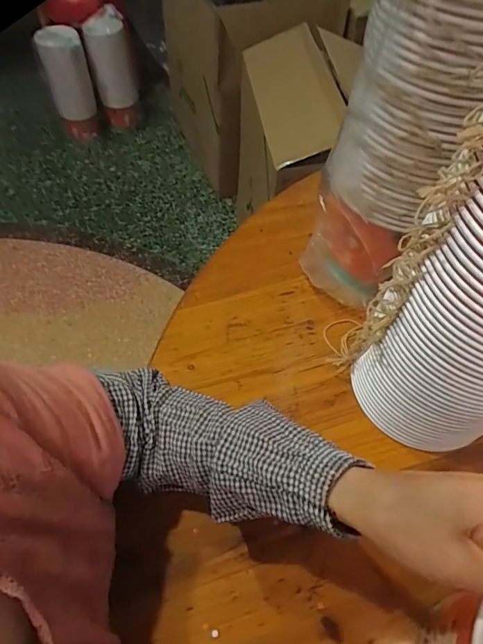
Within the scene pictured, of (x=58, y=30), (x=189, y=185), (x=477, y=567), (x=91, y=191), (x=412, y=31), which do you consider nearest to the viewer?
(x=477, y=567)

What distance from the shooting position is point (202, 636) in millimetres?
368

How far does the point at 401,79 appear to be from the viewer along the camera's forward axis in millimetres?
360

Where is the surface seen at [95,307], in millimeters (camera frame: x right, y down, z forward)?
(-482, -49, 1423)

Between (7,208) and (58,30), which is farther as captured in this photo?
(7,208)

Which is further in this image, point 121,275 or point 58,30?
point 121,275

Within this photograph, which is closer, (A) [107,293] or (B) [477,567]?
(B) [477,567]

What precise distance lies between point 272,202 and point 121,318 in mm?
858

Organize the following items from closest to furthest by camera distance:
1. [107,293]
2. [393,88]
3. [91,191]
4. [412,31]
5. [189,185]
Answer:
[412,31]
[393,88]
[107,293]
[91,191]
[189,185]

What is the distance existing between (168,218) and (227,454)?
4.823 ft

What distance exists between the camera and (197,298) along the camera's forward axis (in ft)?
1.86

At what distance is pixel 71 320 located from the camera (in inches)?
54.66

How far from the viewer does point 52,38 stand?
1.21 meters

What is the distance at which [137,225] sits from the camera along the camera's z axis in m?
1.65

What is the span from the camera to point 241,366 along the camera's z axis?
0.52m

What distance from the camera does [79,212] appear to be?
1.58 m

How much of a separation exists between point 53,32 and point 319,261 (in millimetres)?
1131

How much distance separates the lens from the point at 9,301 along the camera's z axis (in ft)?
4.51

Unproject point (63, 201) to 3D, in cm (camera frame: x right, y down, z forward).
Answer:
(-65.8, -44.5, 159.5)

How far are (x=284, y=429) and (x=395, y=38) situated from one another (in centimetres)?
31.0

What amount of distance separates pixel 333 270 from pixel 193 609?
1.344 ft

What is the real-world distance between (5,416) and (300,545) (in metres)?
0.29

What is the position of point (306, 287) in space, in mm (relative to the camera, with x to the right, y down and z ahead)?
(89, -47, 590)
